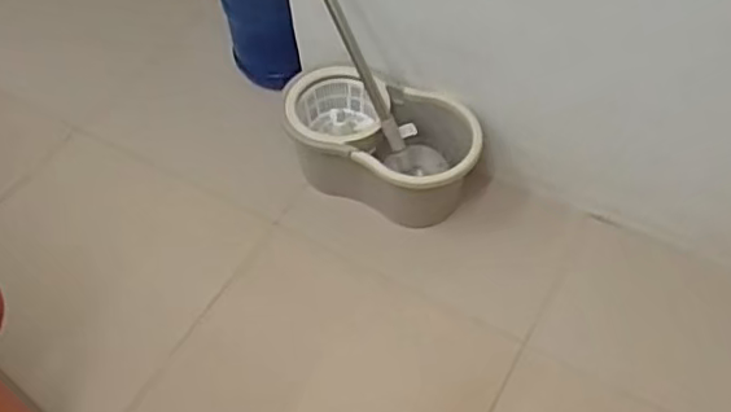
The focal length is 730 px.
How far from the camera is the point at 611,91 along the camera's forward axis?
5.224ft

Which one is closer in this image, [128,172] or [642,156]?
[642,156]

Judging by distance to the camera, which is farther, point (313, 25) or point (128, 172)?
point (128, 172)

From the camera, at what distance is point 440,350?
1.525 meters

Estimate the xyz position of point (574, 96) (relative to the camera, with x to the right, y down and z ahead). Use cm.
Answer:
(46.4, -24.3, 162.5)

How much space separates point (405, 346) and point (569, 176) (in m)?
0.558

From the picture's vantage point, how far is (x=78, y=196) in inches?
72.83

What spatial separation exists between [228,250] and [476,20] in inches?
29.99

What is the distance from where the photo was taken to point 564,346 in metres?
1.483

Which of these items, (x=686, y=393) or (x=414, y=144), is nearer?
(x=686, y=393)

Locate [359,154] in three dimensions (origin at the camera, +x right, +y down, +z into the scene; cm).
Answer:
(-1.2, -10.6, 152.5)

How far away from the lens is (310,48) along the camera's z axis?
63.79 inches

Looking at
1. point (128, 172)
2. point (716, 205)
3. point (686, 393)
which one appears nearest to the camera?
point (686, 393)

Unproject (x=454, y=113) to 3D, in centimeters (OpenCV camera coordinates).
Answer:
(18.9, -19.7, 156.0)

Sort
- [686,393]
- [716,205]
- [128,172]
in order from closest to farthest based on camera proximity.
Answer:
[686,393] < [716,205] < [128,172]

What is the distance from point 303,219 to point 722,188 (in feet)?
2.993

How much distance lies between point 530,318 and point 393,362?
301 mm

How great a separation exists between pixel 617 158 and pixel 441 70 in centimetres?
44.7

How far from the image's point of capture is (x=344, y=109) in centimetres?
167.9

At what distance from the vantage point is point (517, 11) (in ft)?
4.933

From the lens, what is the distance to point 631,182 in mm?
1653

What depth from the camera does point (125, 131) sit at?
1.827 metres

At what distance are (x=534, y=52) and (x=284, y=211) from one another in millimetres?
655
